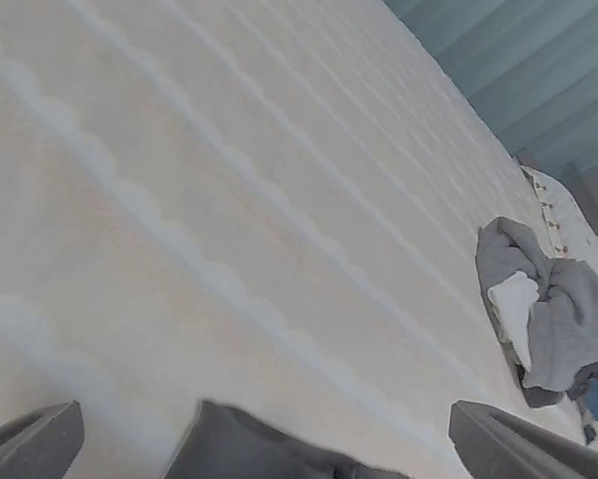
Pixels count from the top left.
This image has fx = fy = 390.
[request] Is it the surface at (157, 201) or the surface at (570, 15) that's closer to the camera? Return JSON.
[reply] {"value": "surface at (157, 201)"}
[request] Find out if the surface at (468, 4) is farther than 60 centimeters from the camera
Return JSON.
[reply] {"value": true}
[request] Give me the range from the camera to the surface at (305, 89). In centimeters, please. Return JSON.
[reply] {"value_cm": 34.1}
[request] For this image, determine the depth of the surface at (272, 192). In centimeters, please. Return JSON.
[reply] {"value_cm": 24.2}
